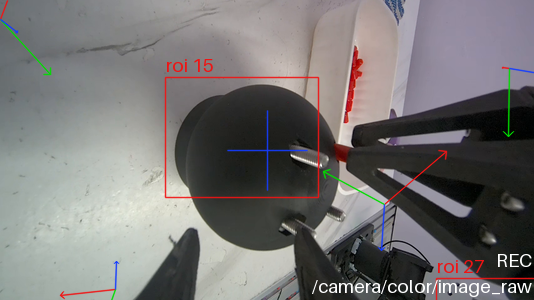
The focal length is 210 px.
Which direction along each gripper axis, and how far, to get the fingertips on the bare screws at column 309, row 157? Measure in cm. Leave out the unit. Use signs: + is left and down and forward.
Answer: [-3.2, -2.0, +3.1]
